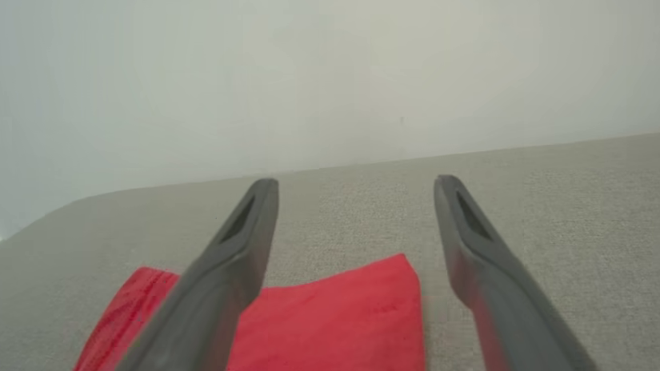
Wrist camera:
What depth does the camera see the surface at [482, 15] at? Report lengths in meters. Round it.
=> 0.51m, roughly.
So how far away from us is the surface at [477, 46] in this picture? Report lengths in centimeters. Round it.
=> Depth: 53cm.
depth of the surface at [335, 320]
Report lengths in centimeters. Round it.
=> 23cm from the camera.
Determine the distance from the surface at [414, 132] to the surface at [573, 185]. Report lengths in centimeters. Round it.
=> approx 31cm
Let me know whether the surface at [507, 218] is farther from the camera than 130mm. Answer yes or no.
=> yes
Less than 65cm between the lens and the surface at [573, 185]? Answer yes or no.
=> yes
